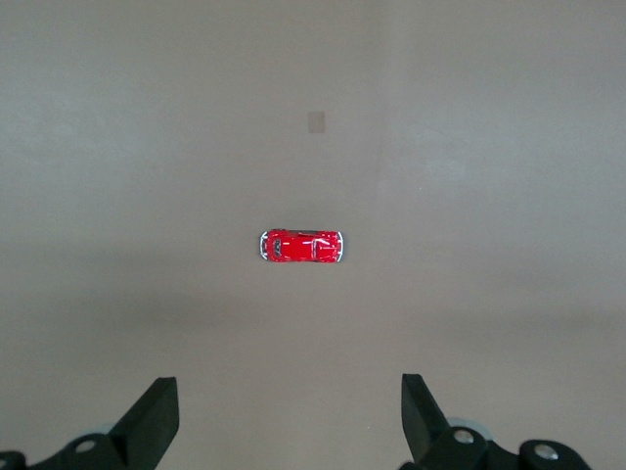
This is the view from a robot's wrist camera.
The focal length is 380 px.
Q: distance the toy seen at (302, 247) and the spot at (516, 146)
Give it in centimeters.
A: Around 34.7 centimeters.
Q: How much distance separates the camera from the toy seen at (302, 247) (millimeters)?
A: Around 525 millimeters.
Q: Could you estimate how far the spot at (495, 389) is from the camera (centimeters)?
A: Around 60.3 centimeters.
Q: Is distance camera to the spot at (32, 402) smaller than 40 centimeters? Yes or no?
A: No.
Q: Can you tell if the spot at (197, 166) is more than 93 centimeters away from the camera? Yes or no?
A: No.
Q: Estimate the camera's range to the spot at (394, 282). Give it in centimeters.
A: Around 57.1 centimeters.
